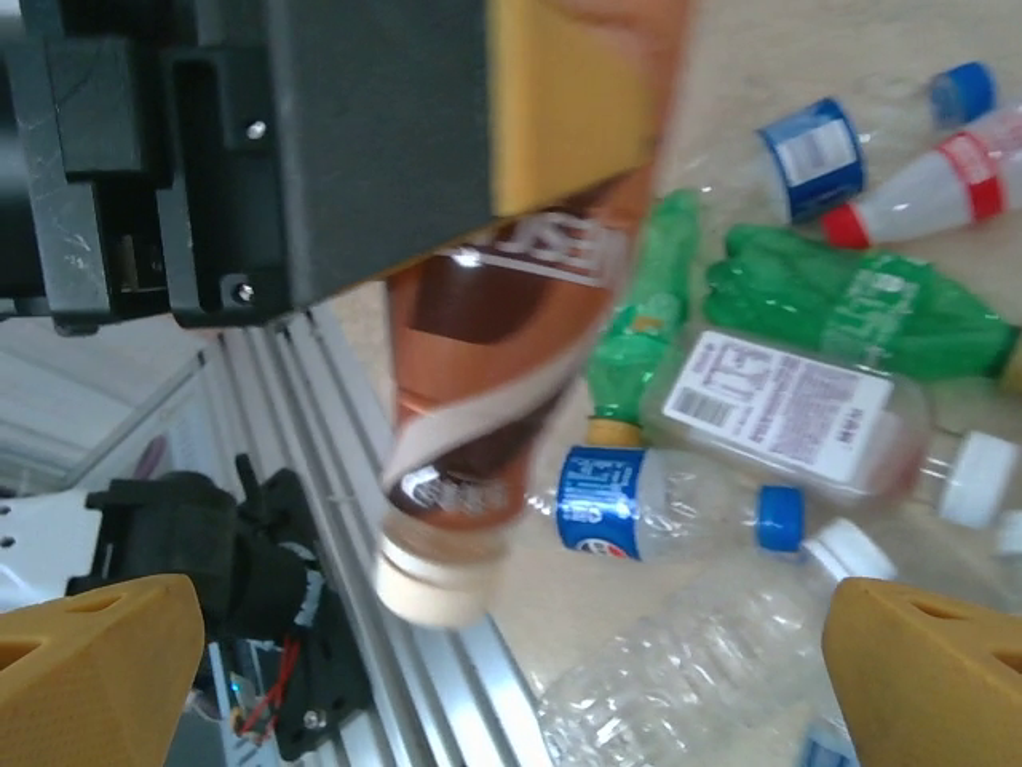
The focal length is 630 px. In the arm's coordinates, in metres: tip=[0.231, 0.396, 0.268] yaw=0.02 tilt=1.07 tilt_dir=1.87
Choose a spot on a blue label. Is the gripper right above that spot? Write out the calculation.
Blue label: pixel (601, 499)
Going straight down, the gripper lands at: (759, 704)
Gap right in the image ≈ -0.049 m
Gap up in the image ≈ 0.088 m
Image right, in the arm's axes = (cos(yaw), sin(yaw)) = (cos(0.02), sin(0.02)) = (1.000, 0.020)
Image up, in the arm's axes = (-sin(yaw), cos(yaw)) = (-0.020, 1.000)
Move = gap right × image right + gap up × image up = -0.049 × (1.000, 0.020) + 0.088 × (-0.020, 1.000) = (-0.051, 0.087) m
Goal = tip + move = (0.231, 0.396) + (-0.051, 0.087) = (0.180, 0.483) m
Distance to move = √((-0.051)² + 0.087²) = 0.101 m
Lined up (within 0.02 m)? 0.101 ≥ 0.02, so no
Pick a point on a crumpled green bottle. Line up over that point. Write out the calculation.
Crumpled green bottle: pixel (871, 296)
Going straight down, the gripper lands at: (759, 704)
Gap right in the image ≈ 0.090 m
Gap up in the image ≈ 0.171 m
Image right, in the arm's axes = (cos(yaw), sin(yaw)) = (cos(0.02), sin(0.02)) = (1.000, 0.020)
Image up, in the arm's axes = (-sin(yaw), cos(yaw)) = (-0.020, 1.000)
Move = gap right × image right + gap up × image up = 0.090 × (1.000, 0.020) + 0.171 × (-0.020, 1.000) = (0.087, 0.173) m
Goal = tip + move = (0.231, 0.396) + (0.087, 0.173) = (0.318, 0.569) m
Distance to move = √(0.087² + 0.173²) = 0.194 m
Lined up before moving (within 0.02 m)? 0.194 ≥ 0.02, so no
